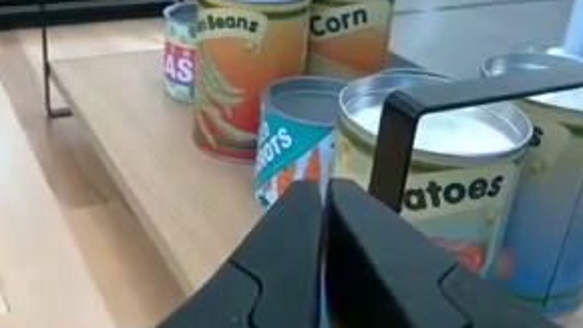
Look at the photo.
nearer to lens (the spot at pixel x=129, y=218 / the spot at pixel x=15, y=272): spot at pixel x=15, y=272
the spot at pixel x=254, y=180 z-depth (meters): 0.358
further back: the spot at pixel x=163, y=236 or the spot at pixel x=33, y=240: spot at pixel x=33, y=240
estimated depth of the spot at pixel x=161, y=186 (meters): 0.359
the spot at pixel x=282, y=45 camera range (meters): 0.357
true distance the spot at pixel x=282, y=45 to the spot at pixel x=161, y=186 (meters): 0.102
